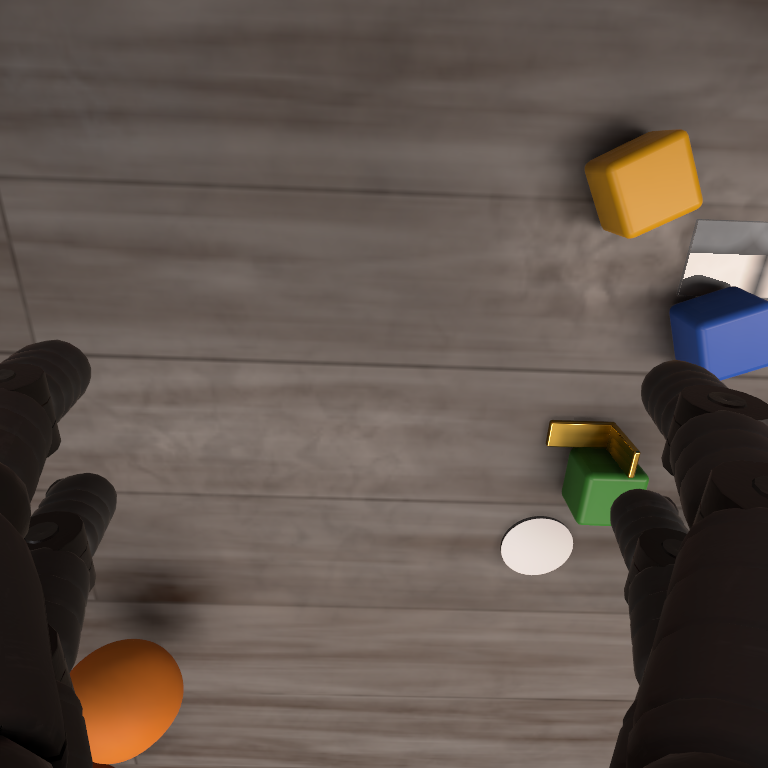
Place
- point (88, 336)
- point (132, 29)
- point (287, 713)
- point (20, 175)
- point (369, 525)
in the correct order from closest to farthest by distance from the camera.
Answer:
point (132, 29) → point (20, 175) → point (88, 336) → point (369, 525) → point (287, 713)

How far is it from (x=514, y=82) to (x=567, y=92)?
38mm

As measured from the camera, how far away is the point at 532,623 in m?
0.579

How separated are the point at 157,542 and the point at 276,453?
0.540 feet

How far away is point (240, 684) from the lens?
61.6cm

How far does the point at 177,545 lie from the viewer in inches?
20.99

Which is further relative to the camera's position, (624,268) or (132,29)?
(624,268)

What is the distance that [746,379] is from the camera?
18.21 inches

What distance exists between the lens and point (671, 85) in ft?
1.218

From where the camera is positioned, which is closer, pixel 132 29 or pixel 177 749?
pixel 132 29

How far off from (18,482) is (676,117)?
450 millimetres

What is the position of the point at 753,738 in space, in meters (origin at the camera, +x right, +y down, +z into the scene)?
(0.029, 0.028, 0.041)

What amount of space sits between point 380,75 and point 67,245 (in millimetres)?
271

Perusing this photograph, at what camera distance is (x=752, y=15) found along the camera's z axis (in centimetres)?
35.5

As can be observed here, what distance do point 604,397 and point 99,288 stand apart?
1.432ft

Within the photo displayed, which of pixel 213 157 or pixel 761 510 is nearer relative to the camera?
pixel 761 510

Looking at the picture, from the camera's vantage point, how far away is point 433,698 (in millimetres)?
628

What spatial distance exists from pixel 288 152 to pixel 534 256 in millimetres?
204

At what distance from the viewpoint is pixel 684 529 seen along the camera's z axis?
0.128 m

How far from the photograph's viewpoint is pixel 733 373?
405mm

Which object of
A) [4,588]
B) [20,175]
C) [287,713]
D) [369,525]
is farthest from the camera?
[287,713]

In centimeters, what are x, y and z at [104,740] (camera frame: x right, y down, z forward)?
(-24.1, 30.8, 45.6)

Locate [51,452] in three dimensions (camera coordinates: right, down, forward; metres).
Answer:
(-0.067, 0.014, 0.106)
